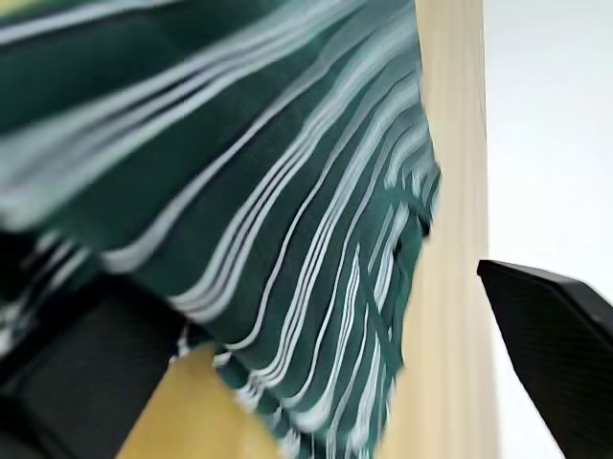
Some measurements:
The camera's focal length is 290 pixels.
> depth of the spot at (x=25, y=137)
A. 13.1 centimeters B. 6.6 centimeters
B
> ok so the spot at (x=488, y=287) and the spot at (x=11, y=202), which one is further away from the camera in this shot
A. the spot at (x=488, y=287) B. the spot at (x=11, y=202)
A
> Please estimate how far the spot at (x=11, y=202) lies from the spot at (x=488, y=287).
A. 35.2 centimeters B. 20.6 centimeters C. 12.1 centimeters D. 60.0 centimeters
C
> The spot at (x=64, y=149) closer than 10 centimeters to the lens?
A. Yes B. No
A
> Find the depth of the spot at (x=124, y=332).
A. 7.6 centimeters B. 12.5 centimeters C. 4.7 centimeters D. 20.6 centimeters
A
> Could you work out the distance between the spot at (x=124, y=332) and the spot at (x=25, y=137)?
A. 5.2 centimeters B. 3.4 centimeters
A
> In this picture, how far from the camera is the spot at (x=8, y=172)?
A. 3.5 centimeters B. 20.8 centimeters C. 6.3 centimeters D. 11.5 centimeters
C
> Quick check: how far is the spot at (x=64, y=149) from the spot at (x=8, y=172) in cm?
1.3 centimeters
